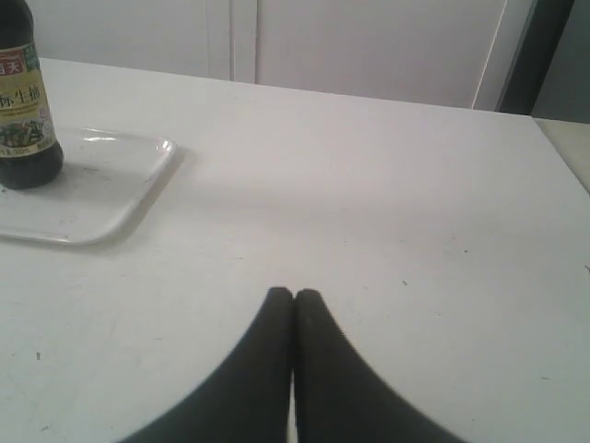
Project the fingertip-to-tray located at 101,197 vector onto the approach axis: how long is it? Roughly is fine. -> Estimated 303 millimetres.
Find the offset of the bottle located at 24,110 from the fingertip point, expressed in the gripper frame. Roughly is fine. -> 228 millimetres to the left, 8 millimetres up and 298 millimetres forward from the fingertips.
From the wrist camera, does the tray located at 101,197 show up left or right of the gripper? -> Going by the photo, left.
